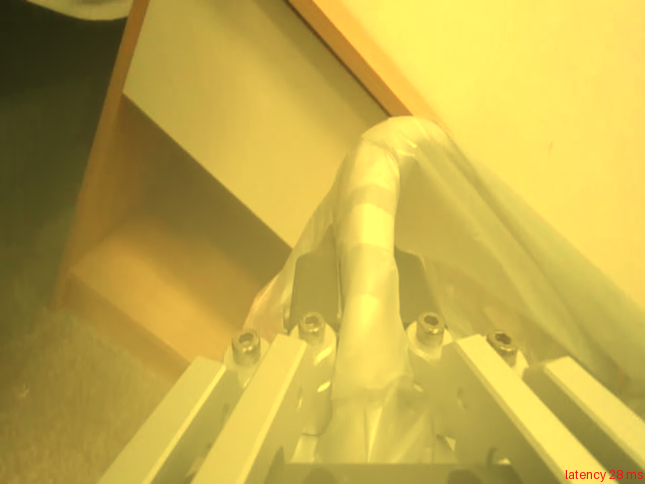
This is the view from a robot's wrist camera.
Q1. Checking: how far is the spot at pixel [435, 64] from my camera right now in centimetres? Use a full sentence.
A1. From where the picture was taken, the spot at pixel [435, 64] is about 58.6 cm away.

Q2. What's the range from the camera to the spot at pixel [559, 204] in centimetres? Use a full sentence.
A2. The image puts the spot at pixel [559, 204] at a depth of 64.9 cm.

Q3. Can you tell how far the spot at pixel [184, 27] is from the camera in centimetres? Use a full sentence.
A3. The spot at pixel [184, 27] is at a depth of 28.7 cm.

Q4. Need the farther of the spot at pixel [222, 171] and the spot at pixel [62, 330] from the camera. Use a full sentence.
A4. Comparing the spot at pixel [62, 330] and the spot at pixel [222, 171], the more distant object is the spot at pixel [62, 330].

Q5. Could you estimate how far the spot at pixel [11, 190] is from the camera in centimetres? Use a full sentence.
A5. The distance from the camera to the spot at pixel [11, 190] comes out to 47.2 cm.

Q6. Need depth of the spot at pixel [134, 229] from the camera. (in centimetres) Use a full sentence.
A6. In this image, the depth of the spot at pixel [134, 229] is roughly 50.6 cm.

